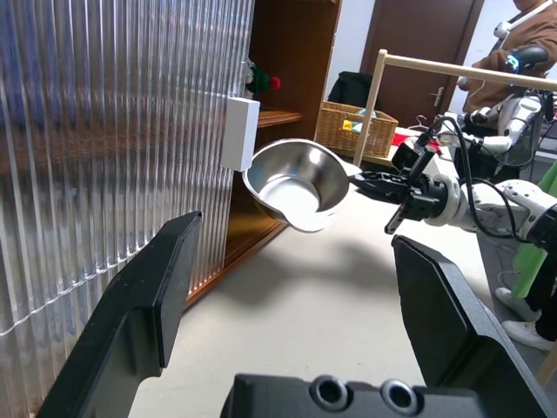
30 cm — is the spot at pixel (336,184) closer than that to the camera? Answer in JSON.
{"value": false}
26 cm — is the spot at pixel (116,46) closer than that to the camera? Answer in JSON.
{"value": true}
4 cm — is the spot at pixel (437,263) closer than that to the camera? Answer in JSON.
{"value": false}
8 cm — is the spot at pixel (43,83) closer than that to the camera? Answer in JSON.
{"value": false}
30 cm — is the spot at pixel (155,22) closer than that to the camera? Answer in JSON.
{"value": true}
